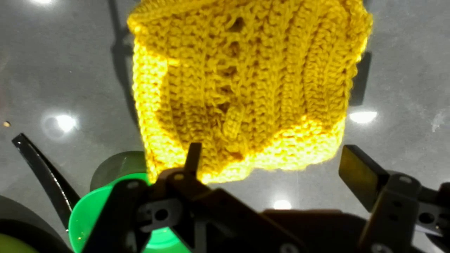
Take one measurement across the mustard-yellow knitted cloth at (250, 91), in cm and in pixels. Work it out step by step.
True size ≈ 16.5 cm
Edges: (134, 91), (349, 91)
Size in pixels = 349 - 134 = 215 px
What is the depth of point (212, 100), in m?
0.199
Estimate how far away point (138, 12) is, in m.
0.179
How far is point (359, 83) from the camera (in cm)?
21.8
